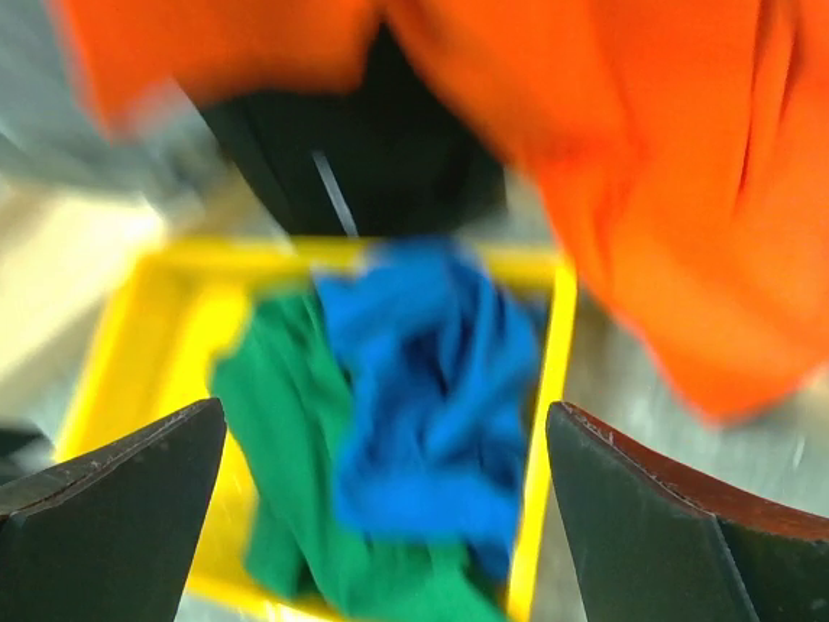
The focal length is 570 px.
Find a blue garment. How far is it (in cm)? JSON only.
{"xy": [437, 347], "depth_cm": 33.9}
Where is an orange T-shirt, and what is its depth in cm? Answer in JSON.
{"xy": [682, 130], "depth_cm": 36.9}
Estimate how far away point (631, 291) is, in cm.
33.0
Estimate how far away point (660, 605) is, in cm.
8.5
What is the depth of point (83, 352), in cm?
54.1
